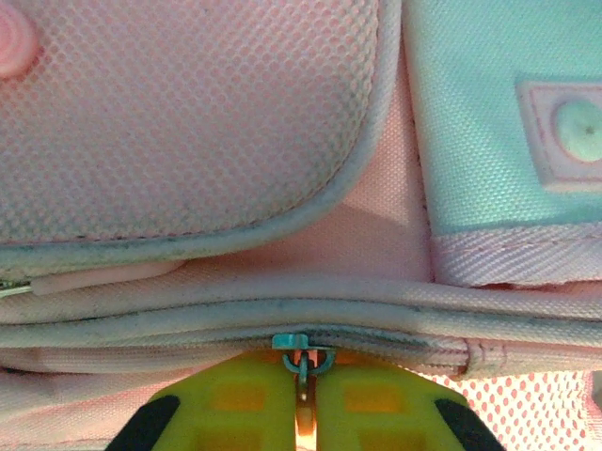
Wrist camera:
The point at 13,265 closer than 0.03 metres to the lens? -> Nope
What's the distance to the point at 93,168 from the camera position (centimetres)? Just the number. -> 6.6
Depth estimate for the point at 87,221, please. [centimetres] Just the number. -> 6.4
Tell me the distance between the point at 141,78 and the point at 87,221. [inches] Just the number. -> 1.2
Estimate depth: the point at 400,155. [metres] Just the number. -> 0.079
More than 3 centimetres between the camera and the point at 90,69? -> Yep
